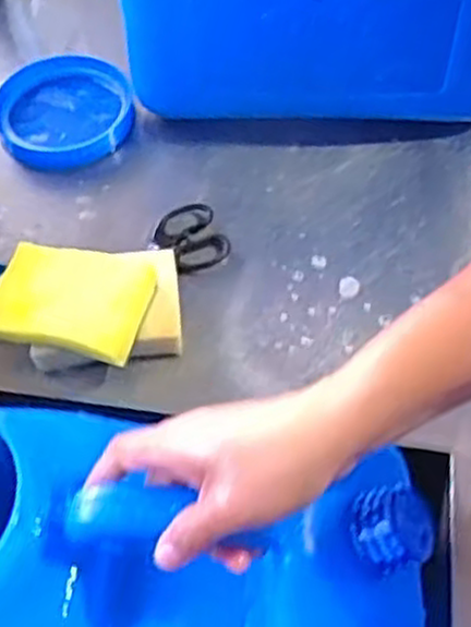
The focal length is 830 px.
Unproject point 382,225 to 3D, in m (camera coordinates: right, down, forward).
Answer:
(0.118, -0.071, 0.664)

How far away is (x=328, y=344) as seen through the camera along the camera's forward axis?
0.602 metres

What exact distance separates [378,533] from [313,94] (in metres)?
0.378

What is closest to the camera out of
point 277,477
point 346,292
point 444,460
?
point 277,477

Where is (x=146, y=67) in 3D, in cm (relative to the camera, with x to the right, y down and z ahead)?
(-7.2, -20.0, 66.2)

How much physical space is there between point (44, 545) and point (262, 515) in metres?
0.123

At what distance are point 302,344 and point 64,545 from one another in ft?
0.767

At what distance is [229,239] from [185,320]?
3.24 inches

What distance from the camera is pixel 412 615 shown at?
16.82 inches

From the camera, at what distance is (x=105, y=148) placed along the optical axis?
704 millimetres

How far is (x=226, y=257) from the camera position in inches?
25.27

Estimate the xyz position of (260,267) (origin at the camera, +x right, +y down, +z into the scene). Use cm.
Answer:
(1.9, -3.5, 64.0)

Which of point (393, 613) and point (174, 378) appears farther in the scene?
point (174, 378)

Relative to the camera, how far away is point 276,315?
24.32 inches

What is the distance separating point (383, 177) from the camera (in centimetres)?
69.3

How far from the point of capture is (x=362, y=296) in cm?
62.5

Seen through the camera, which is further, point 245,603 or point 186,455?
point 245,603

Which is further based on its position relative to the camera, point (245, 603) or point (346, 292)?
point (346, 292)

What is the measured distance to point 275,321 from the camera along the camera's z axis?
24.25 inches

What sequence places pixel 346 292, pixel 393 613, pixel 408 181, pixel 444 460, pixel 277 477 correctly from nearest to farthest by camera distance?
pixel 277 477, pixel 393 613, pixel 444 460, pixel 346 292, pixel 408 181

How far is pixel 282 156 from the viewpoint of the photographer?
0.707 metres

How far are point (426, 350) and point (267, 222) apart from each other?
30.1cm

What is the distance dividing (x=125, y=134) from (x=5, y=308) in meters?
0.236
